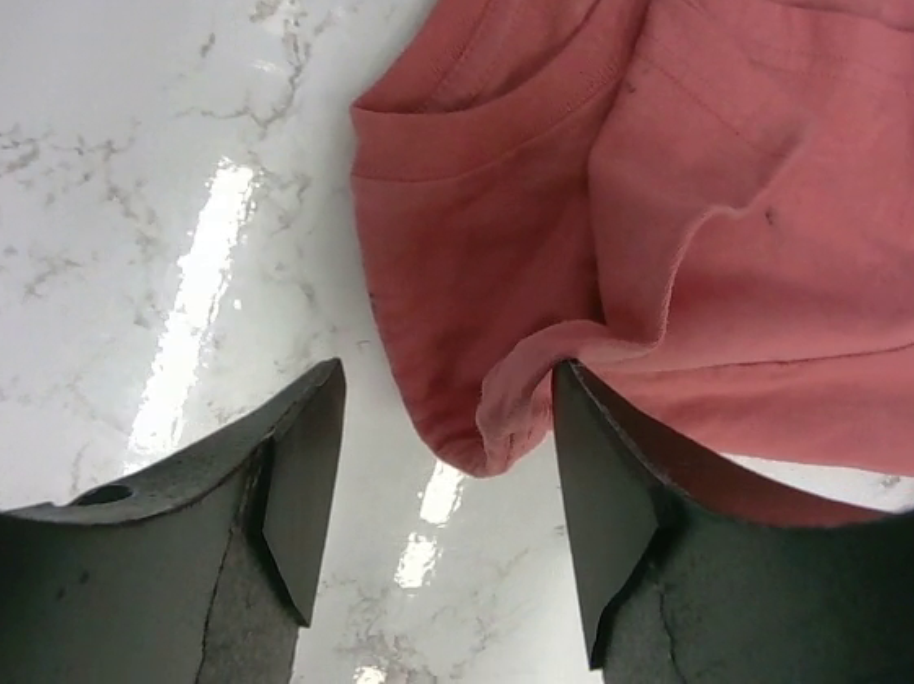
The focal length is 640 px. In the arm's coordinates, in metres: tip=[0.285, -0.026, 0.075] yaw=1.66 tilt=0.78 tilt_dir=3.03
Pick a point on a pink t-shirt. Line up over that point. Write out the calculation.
Pink t-shirt: at (662, 158)
Spot straight below the gripper: (412, 332)
Error right in the picture ≈ 0.077 m
Error up in the picture ≈ 0.055 m
Picture right, in the arm's axes = (cos(yaw), sin(yaw)) = (cos(1.66), sin(1.66)) = (-0.089, 0.996)
Picture up, in the arm's axes = (-sin(yaw), cos(yaw)) = (-0.996, -0.089)
Move = error right · picture right + error up · picture up = 0.077 · (-0.089, 0.996) + 0.055 · (-0.996, -0.089) = (-0.062, 0.072) m
Goal = tip + move = (0.285, -0.026) + (-0.062, 0.072) = (0.223, 0.046) m
Length of the move = √((-0.062)² + 0.072²) = 0.095 m
Already lined up (within 0.02 m)? 0.095 ≥ 0.02, so no
